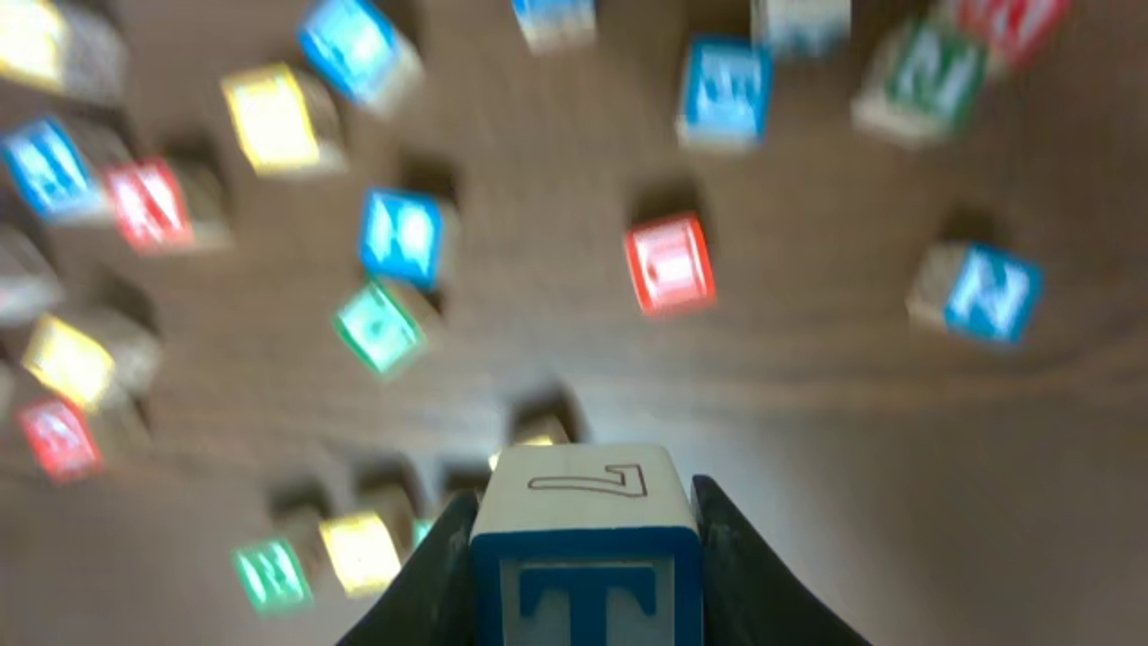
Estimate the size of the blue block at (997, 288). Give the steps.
Real span ≈ 3.3 cm
Opposite edges: (977, 338), (1010, 256)
Apparent span = √((1010 - 977)² + (338 - 256)²) = 88 px
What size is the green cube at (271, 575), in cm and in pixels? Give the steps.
Real span ≈ 3.2 cm
Opposite edges: (261, 543), (283, 608)
Apparent span = √((283 - 261)² + (608 - 543)²) = 69 px
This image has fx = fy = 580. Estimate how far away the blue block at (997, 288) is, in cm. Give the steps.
Distance = focal length × real span / apparent span = 580 × 3.3 / 88 = 21.8 cm
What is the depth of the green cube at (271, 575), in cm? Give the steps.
Distance = focal length × real span / apparent span = 580 × 3.2 / 69 = 26.9 cm
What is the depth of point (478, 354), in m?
0.274
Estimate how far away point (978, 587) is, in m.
0.274
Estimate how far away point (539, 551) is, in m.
0.075
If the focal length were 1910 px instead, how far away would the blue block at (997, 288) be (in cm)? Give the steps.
Distance = focal length × real span / apparent span = 1910 × 3.3 / 88 = 71.6 cm
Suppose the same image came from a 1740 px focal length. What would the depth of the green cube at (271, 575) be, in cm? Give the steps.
Distance = focal length × real span / apparent span = 1740 × 3.2 / 69 = 80.7 cm
